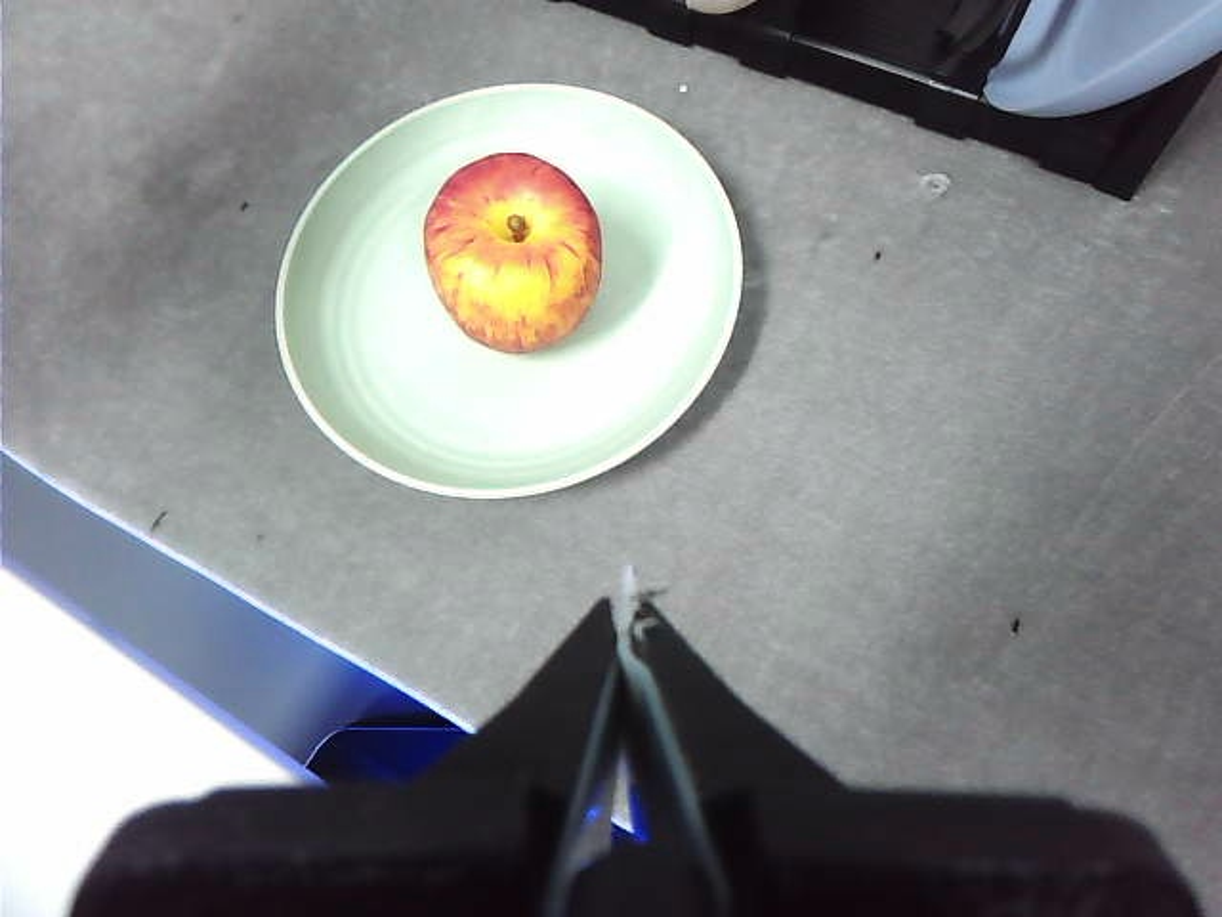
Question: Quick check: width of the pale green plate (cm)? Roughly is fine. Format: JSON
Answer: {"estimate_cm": 20}

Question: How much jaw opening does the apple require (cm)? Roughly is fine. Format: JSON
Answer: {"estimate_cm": 7}

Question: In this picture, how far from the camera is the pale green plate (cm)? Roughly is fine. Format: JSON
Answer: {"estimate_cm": 37}

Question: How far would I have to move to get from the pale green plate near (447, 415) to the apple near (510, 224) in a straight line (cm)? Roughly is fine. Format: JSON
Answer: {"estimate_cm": 9}

